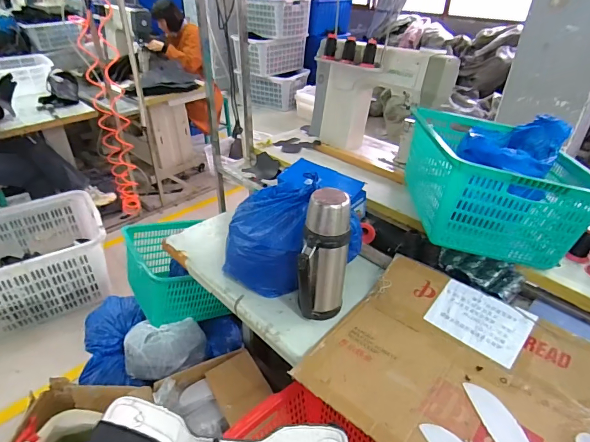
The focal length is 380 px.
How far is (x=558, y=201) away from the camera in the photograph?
935 mm

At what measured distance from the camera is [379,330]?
3.074 ft

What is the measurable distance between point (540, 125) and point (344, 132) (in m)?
0.757

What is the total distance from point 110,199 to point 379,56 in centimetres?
194.1

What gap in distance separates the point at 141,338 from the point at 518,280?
3.871ft

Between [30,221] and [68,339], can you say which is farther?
[30,221]

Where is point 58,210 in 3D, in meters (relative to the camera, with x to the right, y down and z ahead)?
(-1.363, -0.059, 2.210)

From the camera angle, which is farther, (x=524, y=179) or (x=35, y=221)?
(x=35, y=221)

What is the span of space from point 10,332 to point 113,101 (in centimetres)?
134.9

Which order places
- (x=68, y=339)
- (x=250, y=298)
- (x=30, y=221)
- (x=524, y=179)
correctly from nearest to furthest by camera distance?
(x=524, y=179)
(x=250, y=298)
(x=68, y=339)
(x=30, y=221)

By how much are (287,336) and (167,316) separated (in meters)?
0.621

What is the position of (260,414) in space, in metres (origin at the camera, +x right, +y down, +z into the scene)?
(-0.084, 0.470, 0.931)

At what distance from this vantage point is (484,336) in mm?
918

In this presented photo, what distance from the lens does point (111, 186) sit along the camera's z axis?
103.07 inches

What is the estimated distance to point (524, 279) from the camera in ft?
3.406

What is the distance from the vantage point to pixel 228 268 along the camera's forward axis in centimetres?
107.5

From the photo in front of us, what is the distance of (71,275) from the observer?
183.6 centimetres

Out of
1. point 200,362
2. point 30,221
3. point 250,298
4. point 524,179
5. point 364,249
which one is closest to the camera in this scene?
point 524,179

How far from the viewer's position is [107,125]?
2.515 metres

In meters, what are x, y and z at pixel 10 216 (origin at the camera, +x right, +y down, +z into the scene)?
(-1.521, -0.022, 2.052)

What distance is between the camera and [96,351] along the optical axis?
145.5 cm

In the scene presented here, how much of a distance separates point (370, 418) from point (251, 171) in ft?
3.886

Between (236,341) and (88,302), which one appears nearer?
(236,341)
